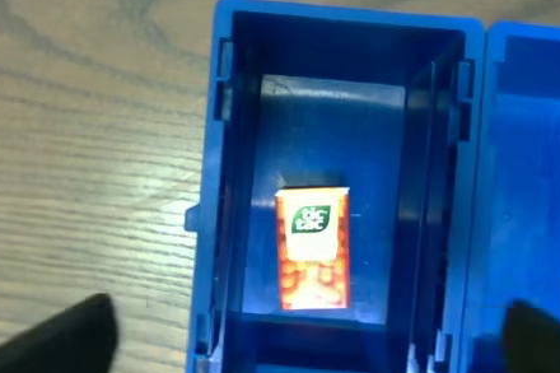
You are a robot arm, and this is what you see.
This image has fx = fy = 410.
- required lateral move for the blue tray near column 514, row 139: Right
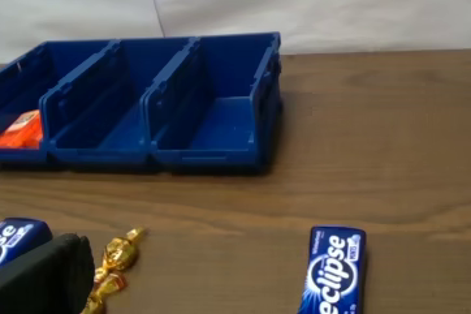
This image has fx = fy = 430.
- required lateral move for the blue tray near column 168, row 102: Left
